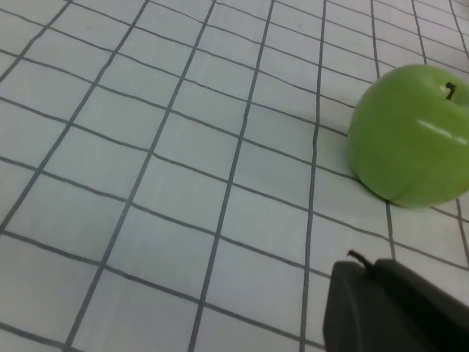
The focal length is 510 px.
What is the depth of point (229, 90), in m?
0.35
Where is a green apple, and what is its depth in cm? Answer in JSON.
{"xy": [426, 129], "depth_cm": 27.1}
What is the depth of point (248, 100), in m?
0.35
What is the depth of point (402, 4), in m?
0.53
